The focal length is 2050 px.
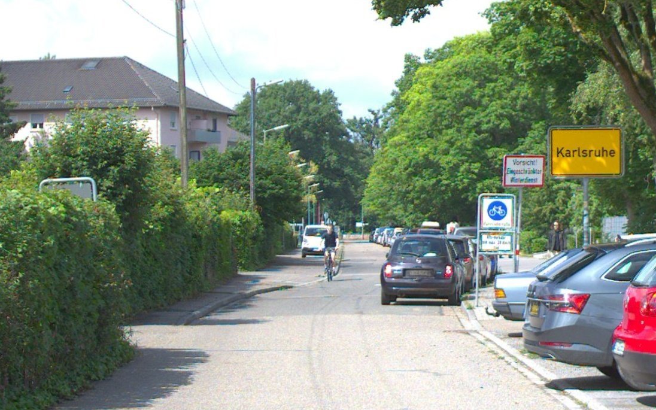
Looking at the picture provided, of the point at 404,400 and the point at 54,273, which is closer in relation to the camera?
the point at 54,273

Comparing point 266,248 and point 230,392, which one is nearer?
point 230,392

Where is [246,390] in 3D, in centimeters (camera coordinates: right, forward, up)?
(-80, 2022, -182)

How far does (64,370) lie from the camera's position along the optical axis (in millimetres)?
18642

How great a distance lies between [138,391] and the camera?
20.0 m

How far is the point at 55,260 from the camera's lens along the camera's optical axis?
58.7 ft

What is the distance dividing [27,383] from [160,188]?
1639cm

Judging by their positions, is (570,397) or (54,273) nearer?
(54,273)

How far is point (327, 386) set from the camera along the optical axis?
2089cm

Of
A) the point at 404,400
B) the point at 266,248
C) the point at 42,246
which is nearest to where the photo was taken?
the point at 42,246

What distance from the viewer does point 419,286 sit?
1722 inches

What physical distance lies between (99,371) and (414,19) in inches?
324

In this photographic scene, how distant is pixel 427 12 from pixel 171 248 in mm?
13355

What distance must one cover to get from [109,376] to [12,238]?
4165 millimetres

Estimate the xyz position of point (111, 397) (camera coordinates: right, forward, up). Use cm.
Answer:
(-202, 1905, -177)

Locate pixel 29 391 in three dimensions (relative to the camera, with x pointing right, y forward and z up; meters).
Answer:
(-2.51, 17.22, -1.56)

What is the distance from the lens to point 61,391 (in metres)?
18.4

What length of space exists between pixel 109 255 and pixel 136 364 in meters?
2.28

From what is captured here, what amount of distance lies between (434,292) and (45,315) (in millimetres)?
26924

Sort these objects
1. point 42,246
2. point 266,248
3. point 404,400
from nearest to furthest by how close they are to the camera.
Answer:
point 42,246, point 404,400, point 266,248

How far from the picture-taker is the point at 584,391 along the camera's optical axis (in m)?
20.2

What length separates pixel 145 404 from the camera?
18385 millimetres

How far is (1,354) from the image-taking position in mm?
14845
